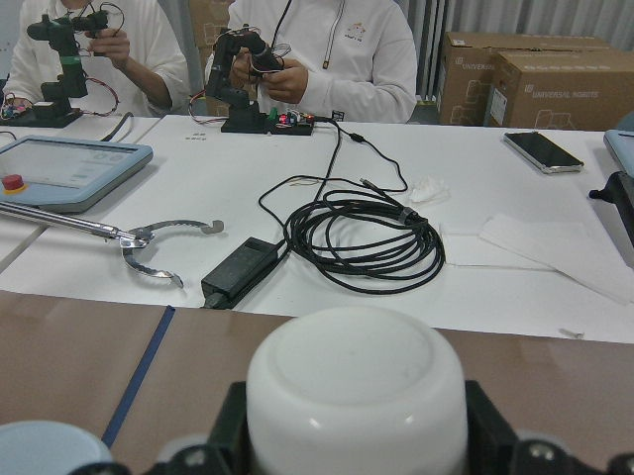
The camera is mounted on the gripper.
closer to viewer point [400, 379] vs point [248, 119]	Point [400, 379]
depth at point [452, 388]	11.4 cm
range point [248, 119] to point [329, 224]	41.8 cm
